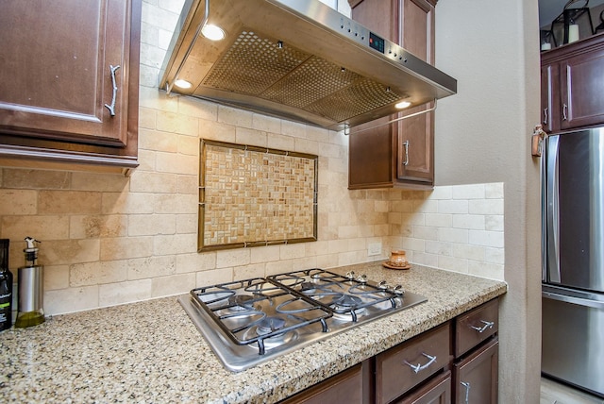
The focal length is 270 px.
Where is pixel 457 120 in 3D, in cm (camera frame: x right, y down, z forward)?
(96, -50, 169)

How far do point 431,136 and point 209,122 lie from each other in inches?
53.6

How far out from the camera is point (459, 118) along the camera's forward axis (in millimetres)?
1681

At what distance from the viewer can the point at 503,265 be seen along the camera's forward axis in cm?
148

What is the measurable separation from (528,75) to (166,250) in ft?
6.62

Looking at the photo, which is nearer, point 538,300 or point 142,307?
point 142,307

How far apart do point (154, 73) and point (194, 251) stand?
76cm

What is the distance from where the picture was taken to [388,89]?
1.19 m

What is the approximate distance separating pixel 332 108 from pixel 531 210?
46.9 inches

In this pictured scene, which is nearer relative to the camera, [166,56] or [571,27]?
[166,56]

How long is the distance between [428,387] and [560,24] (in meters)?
3.16

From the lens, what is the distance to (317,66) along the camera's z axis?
3.32 ft

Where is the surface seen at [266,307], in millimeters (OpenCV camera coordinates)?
(-136, 404, 1054)

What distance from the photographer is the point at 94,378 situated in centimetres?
60

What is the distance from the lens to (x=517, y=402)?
141 centimetres

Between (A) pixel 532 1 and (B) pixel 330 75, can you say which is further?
(A) pixel 532 1

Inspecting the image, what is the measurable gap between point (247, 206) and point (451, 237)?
1.26 meters

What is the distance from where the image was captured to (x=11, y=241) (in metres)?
0.89

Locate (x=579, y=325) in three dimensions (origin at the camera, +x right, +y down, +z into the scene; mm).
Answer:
(2003, 888, 1978)

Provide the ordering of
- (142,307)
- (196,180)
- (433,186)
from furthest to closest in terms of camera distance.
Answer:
(433,186), (196,180), (142,307)

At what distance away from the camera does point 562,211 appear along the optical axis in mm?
2016

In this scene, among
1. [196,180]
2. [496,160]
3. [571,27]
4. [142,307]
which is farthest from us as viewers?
[571,27]

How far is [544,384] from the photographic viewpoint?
6.87 feet
